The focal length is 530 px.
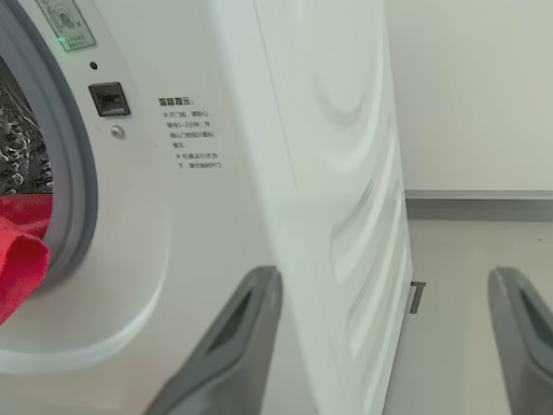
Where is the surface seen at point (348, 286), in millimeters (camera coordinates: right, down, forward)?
(69, 75, 495)

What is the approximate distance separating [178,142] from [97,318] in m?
0.216

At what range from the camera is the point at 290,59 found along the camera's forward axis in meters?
0.374

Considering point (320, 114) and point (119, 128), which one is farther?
point (320, 114)

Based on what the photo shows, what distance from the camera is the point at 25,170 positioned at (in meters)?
0.556

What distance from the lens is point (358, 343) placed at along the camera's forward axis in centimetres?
53.0

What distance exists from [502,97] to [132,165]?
2.194ft

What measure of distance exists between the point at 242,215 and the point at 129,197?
0.094 meters

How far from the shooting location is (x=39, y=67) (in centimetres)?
35.8

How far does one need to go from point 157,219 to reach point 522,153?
2.323 feet

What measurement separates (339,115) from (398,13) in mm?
439

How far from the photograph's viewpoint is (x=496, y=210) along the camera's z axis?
3.298ft

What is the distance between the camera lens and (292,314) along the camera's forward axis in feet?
1.241

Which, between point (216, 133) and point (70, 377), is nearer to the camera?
point (216, 133)

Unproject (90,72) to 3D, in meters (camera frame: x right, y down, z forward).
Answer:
(-0.112, -0.082, 0.350)

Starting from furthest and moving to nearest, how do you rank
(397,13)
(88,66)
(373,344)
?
(397,13) → (373,344) → (88,66)

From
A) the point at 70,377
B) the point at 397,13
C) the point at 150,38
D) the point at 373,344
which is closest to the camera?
the point at 150,38

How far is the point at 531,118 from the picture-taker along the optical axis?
83.1 cm

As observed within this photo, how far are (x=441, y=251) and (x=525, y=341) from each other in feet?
2.890

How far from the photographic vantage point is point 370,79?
57.8cm

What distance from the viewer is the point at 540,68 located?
2.579 feet

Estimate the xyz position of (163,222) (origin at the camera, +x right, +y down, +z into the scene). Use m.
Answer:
(-0.076, 0.011, 0.382)

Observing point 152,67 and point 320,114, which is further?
point 320,114
